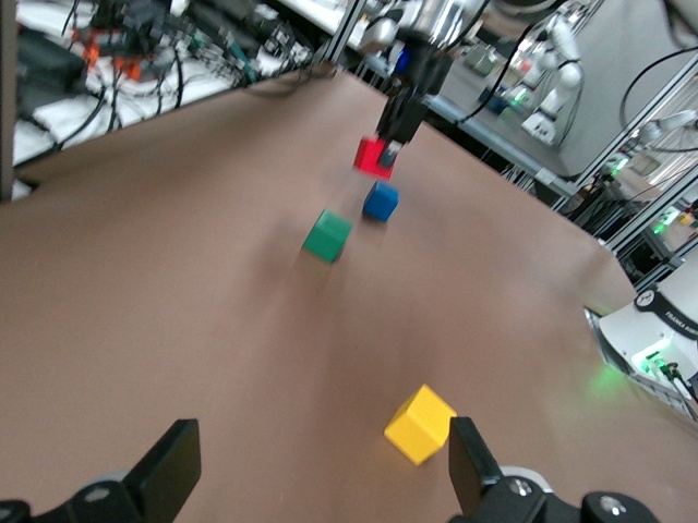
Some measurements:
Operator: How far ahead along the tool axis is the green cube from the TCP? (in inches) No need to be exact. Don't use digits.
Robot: seventeen inches
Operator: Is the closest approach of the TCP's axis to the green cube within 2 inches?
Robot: no
